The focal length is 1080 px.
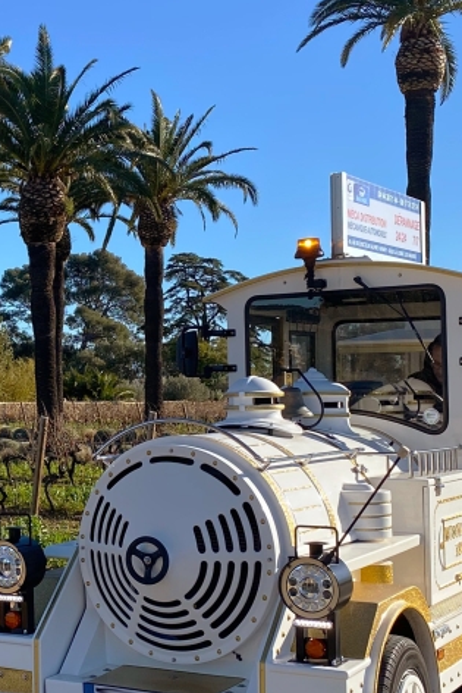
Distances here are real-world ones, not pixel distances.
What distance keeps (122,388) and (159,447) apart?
41199mm

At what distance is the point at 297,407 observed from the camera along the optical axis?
6024mm

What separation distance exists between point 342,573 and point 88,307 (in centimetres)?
6483

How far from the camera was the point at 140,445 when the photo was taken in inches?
190

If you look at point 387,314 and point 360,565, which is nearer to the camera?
point 360,565

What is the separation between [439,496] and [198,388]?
108 ft

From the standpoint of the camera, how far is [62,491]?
16721 mm

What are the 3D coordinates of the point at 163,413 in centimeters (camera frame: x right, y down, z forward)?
(-169, 167, 2744)

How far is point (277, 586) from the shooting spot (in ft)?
14.6

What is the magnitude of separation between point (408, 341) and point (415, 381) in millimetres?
236

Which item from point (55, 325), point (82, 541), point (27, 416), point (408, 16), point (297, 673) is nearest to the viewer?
point (297, 673)

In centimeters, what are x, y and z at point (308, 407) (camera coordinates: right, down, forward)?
(44, 34, 608)

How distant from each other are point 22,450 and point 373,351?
1641 cm

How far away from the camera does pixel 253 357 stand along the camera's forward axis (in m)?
6.69

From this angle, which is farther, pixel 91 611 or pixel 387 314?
pixel 387 314

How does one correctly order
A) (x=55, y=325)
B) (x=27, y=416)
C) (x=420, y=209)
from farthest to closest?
(x=27, y=416) → (x=55, y=325) → (x=420, y=209)

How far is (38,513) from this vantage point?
49.3ft

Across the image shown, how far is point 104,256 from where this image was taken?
70.3 meters

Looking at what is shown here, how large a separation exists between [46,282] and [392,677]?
19.7 meters

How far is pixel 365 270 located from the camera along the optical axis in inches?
248

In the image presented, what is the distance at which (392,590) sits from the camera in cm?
473

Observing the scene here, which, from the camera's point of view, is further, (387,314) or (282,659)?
(387,314)

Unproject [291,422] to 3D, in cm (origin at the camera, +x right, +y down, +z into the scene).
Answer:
(32, 39, 568)
